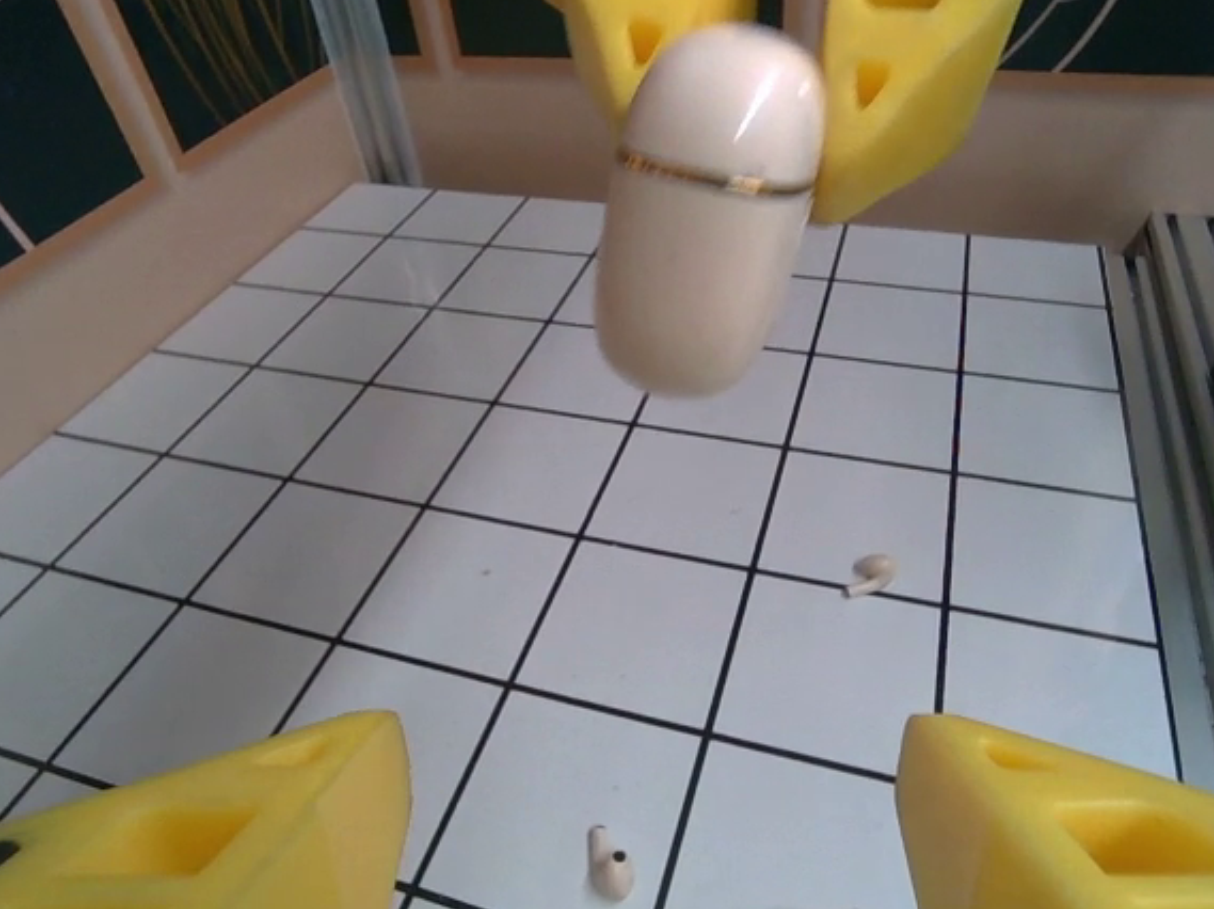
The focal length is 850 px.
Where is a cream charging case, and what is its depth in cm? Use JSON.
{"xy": [717, 156], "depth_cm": 8.9}
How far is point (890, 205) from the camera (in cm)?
76.6
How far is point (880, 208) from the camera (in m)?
0.770
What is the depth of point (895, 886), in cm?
33.3
